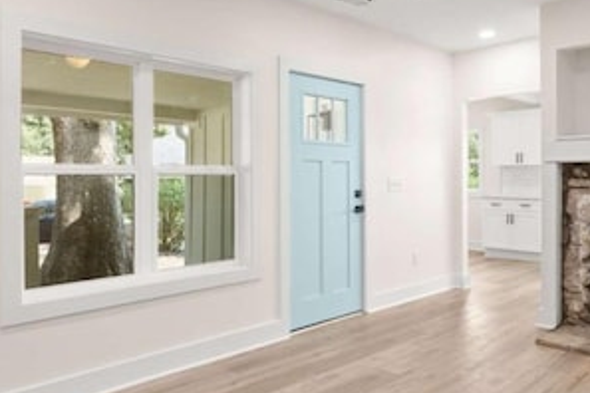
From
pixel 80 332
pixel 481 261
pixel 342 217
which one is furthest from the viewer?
pixel 481 261

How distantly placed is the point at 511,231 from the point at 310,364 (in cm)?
543

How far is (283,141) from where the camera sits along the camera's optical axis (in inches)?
159

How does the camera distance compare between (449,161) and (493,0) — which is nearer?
(493,0)

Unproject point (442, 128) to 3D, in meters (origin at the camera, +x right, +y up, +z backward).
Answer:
(1.66, 0.77, -5.61)

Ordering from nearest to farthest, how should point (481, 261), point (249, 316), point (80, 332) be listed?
point (80, 332), point (249, 316), point (481, 261)

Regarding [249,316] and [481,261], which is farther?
[481,261]

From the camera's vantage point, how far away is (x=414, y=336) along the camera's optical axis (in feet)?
13.4

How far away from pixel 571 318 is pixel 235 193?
290cm

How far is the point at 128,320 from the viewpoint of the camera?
10.8ft

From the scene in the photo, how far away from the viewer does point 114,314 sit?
3237 mm

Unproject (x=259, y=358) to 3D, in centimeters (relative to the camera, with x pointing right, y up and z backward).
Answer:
(-23, -113, -370)

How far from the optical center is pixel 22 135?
3012mm

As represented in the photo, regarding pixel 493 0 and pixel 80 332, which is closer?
pixel 80 332

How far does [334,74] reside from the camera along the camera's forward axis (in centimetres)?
446

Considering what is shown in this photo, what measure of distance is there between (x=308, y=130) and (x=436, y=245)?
2195mm

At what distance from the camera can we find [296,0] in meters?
4.12

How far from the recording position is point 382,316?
4708mm

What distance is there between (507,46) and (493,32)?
0.43 metres

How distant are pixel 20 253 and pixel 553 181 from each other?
378cm

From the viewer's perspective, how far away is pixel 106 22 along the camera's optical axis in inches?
124

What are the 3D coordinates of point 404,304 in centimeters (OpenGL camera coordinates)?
(111, -107, -511)

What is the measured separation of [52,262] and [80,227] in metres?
0.26
